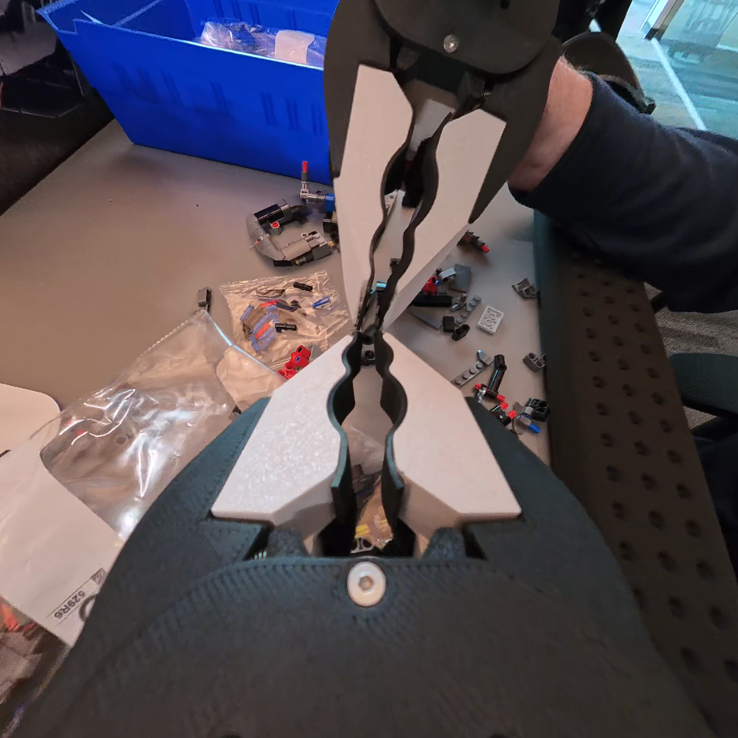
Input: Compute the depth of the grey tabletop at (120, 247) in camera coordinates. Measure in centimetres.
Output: 28.0
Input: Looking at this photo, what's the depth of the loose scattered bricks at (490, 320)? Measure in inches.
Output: 10.5
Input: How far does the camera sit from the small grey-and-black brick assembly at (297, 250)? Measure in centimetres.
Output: 27.4
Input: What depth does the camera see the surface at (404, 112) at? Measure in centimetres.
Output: 12.6
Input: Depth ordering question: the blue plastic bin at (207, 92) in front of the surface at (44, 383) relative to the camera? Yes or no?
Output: No.
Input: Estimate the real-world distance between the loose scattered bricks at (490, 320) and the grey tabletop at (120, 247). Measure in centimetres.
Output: 33.7
